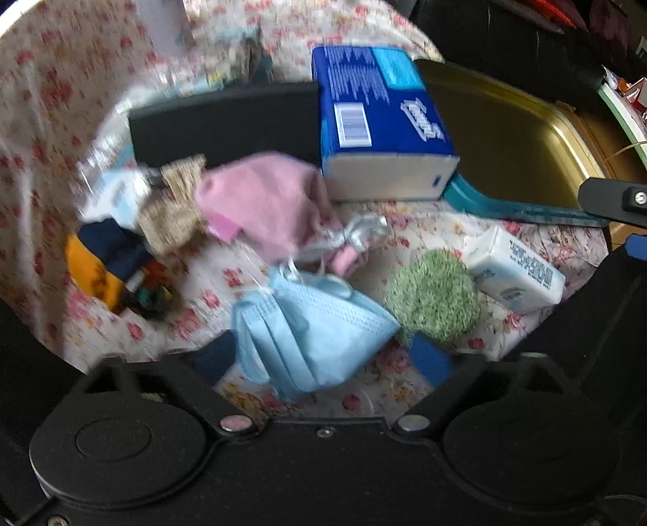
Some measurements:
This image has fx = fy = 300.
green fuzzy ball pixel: x=433, y=296
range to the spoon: Not visible
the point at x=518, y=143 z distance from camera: 292 mm
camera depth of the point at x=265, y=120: 209 mm
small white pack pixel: x=514, y=272
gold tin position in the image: x=506, y=138
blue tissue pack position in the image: x=381, y=122
